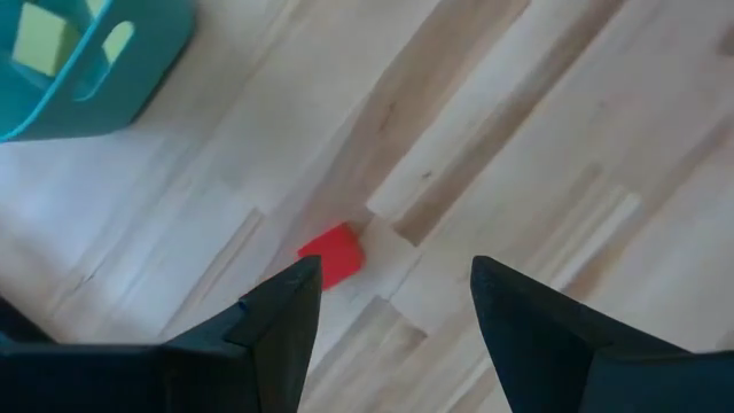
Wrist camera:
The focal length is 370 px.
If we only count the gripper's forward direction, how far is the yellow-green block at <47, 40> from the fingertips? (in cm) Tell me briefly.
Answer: Something like 15.5 centimeters.
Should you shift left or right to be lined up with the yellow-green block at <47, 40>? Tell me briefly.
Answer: Left, no doubt.
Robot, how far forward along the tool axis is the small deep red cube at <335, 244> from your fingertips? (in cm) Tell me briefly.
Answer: 9.7 centimeters or so.
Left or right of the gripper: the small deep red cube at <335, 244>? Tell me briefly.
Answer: Should be left.
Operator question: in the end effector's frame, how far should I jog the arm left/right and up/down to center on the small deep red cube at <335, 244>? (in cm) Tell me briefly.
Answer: You'd move 3.0 centimeters to the left and 3.6 centimeters down.
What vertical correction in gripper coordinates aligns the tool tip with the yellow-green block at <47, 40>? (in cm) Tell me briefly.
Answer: Move the gripper 7.6 centimeters up.
